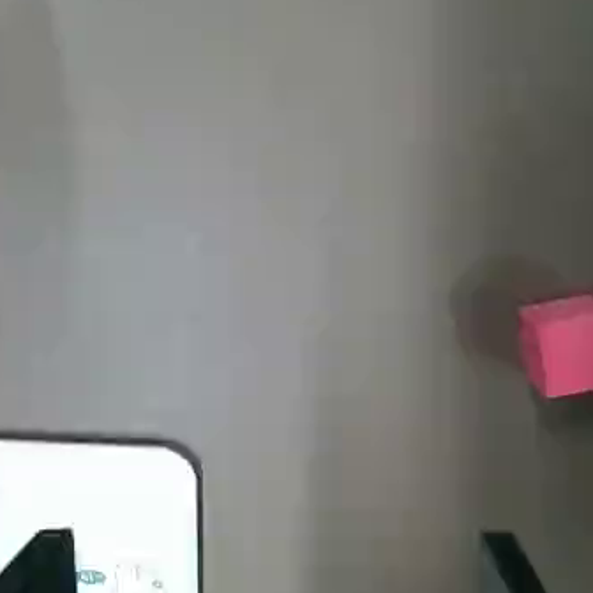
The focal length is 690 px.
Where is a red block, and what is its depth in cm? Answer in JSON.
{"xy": [570, 337], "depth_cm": 51.5}
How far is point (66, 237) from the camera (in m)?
0.566
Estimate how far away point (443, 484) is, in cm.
61.2
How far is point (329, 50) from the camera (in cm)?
52.9
